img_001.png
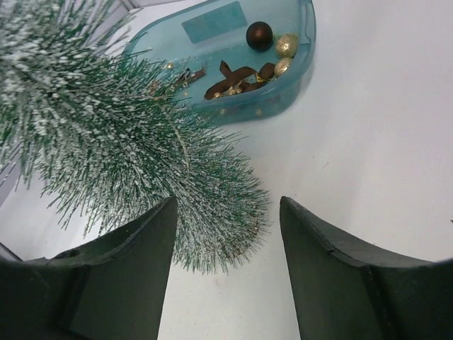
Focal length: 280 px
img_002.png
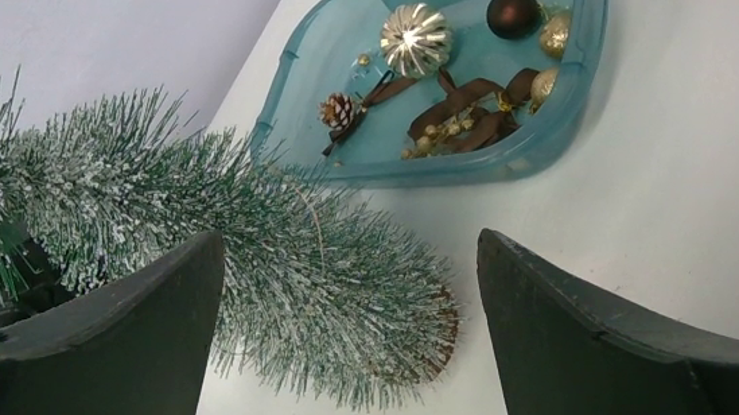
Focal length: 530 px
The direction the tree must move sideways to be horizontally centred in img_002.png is right.
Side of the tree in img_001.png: left.
